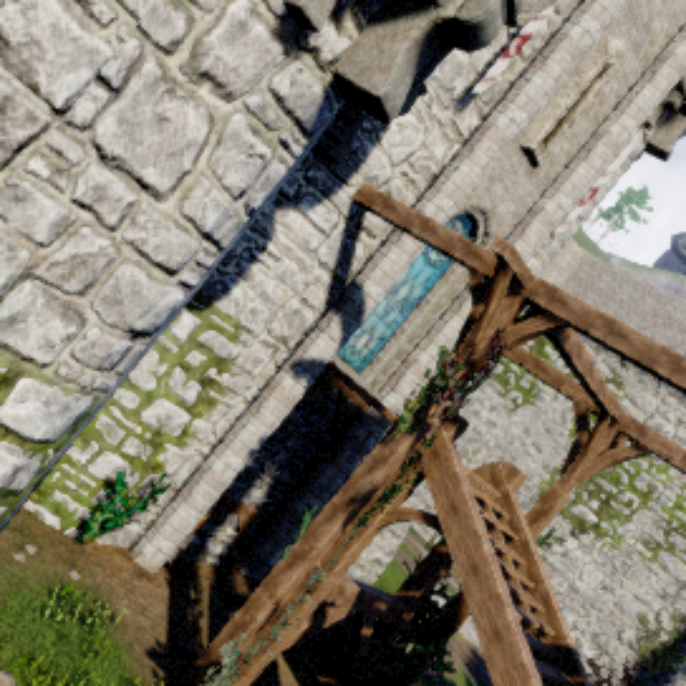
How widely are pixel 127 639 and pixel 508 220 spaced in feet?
35.1

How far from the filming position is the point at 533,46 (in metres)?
14.8

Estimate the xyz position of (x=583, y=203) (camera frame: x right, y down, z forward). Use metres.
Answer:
(4.85, -2.97, 18.05)

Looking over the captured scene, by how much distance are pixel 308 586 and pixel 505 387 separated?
31.6 metres

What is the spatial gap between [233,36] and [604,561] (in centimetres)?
3522

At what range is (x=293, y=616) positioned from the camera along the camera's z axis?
12727 mm

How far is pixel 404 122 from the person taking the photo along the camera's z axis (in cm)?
1367

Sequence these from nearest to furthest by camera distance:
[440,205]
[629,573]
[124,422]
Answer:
[124,422] < [440,205] < [629,573]

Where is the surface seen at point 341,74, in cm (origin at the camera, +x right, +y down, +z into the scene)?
(-4, -224, 671)

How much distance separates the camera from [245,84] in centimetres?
623

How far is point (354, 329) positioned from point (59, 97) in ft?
32.0

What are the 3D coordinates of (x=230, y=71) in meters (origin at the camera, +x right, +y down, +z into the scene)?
(-0.88, -2.10, 6.08)

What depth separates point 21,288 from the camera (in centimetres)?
581

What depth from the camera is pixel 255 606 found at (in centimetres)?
1159

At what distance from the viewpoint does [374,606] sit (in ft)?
47.2

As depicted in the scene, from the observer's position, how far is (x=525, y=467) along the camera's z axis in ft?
132

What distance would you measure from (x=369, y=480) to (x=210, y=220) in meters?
5.87

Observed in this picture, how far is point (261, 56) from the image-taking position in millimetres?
6194

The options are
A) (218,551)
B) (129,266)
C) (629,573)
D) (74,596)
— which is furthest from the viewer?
(629,573)

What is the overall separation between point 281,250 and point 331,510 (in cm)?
437

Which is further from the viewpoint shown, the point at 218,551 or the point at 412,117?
the point at 218,551

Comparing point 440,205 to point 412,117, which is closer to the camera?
point 412,117
